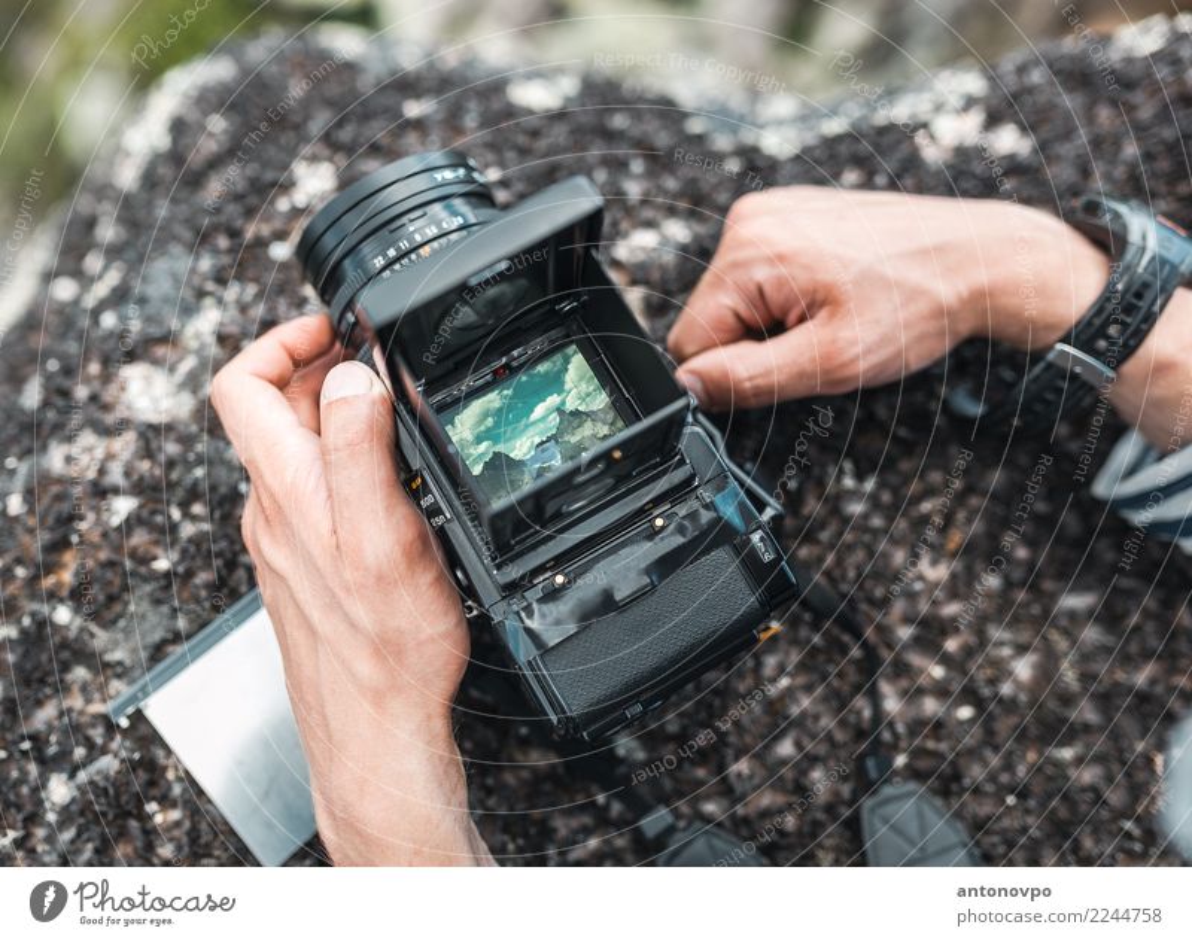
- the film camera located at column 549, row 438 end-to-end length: 0.187m
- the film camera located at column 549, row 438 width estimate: 0.090m
